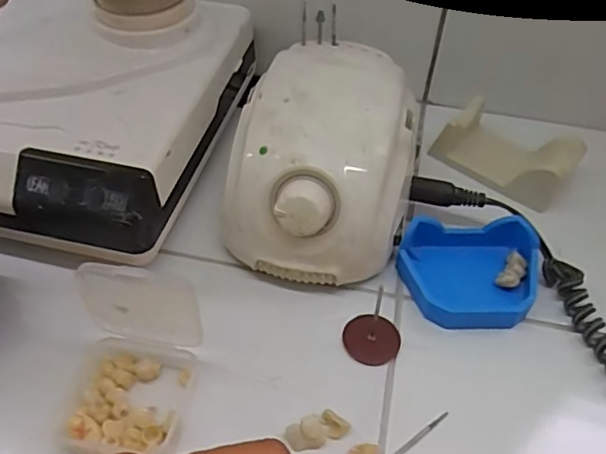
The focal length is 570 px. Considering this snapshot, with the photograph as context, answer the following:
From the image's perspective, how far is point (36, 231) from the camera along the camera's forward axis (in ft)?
1.014

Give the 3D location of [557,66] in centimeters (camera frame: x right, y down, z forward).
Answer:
(36.4, -22.9, 81.4)

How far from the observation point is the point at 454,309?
0.308 m

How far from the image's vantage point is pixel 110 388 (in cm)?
28.0

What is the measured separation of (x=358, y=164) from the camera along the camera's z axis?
30.3 cm

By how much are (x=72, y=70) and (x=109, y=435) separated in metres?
0.228

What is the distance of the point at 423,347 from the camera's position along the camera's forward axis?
1.024ft

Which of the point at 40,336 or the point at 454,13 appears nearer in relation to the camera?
the point at 40,336

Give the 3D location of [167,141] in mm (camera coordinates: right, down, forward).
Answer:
(-75, -48, 317)

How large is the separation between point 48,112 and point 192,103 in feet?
0.269

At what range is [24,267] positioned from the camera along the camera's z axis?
33.6 cm

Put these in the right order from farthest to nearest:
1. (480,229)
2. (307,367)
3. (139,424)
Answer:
(480,229) > (307,367) > (139,424)

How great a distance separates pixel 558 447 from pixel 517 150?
0.664ft

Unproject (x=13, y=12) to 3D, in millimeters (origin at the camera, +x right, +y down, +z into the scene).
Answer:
(-205, -152, 403)

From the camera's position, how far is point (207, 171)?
1.244 ft

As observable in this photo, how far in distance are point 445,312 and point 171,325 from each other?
0.475 ft

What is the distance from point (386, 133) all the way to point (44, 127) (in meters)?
0.191

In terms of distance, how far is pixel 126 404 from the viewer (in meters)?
0.276

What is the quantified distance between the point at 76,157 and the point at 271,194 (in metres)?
0.107

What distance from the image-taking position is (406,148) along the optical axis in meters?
0.326

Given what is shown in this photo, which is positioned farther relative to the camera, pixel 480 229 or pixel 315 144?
pixel 480 229

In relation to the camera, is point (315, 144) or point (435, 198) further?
point (435, 198)

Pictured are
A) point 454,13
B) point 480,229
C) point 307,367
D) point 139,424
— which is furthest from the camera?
point 454,13
